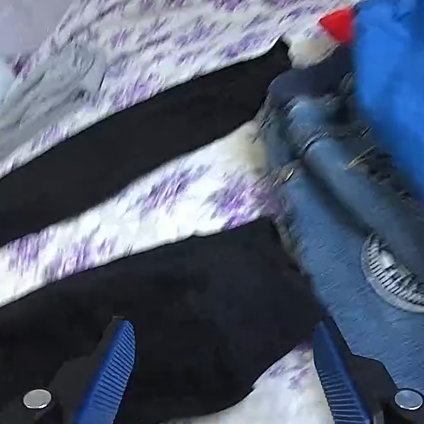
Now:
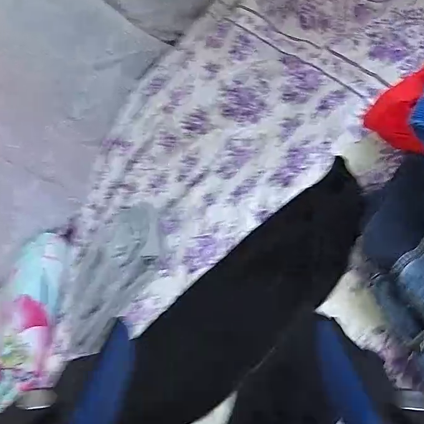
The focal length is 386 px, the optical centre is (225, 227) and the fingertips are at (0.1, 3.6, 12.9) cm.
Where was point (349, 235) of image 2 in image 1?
[261, 95]
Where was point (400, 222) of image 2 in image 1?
[309, 83]
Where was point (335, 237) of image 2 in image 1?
[249, 93]
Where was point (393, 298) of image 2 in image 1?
[277, 136]
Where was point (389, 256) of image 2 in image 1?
[285, 98]
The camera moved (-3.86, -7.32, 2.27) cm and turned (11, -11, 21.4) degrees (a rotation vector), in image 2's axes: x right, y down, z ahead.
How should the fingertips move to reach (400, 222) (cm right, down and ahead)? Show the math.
In image 1: (309, 83)
Lens distortion: too large to triangulate
Estimated depth ~ 22.7 cm
Right of the camera ~ 11.1 cm
Down from the camera ~ -0.3 cm
From the fingertips = (right, down, depth) - fingertips = (11.1, -0.3, 22.7) - (0.1, 3.6, 12.9) = (11.0, -3.9, 9.8) cm
Between the fingers? no
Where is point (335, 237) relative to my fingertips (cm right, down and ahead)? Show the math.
In image 1: (249, 93)
Lens distortion: too large to triangulate
Estimated depth ~ 30.2 cm
Right of the camera ~ 8.8 cm
Down from the camera ~ 0.8 cm
From the fingertips = (right, down, depth) - fingertips = (8.8, 0.8, 30.2) - (0.1, 3.6, 12.9) = (8.7, -2.8, 17.3) cm
Between the fingers? no
